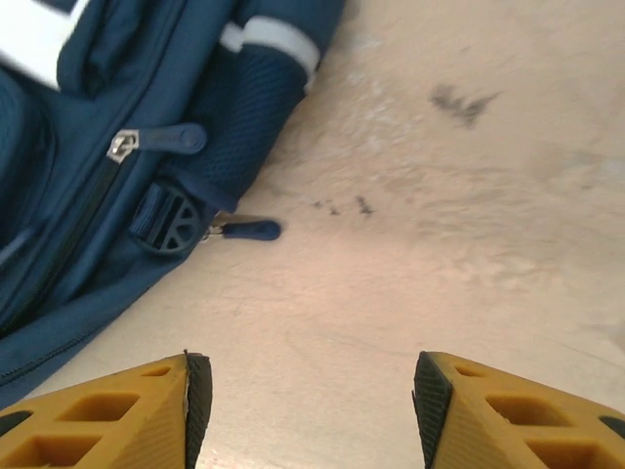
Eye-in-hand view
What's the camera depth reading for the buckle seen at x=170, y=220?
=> The depth is 0.173 m.
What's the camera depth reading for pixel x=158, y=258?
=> The depth is 0.178 m.
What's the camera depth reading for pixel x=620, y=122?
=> The depth is 0.191 m.
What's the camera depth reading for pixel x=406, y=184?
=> The depth is 0.203 m.
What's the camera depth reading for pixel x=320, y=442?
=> The depth is 0.193 m.
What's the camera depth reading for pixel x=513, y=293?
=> The depth is 0.189 m.
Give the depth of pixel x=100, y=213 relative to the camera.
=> Maybe 0.177 m.
